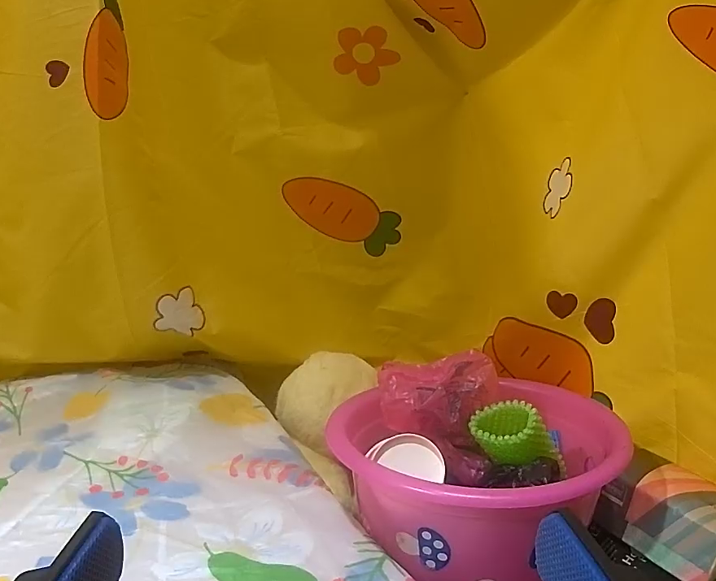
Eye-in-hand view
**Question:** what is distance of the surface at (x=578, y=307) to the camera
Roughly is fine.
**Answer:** 53 cm.

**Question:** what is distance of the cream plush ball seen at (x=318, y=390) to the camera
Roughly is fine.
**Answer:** 58 cm.

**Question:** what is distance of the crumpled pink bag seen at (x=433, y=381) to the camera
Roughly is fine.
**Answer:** 39 cm.

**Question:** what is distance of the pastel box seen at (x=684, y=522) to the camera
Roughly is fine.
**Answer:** 34 cm.

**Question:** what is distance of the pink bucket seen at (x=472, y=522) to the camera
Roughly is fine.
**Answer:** 28 cm.

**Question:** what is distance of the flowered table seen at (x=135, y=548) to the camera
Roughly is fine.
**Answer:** 31 cm.

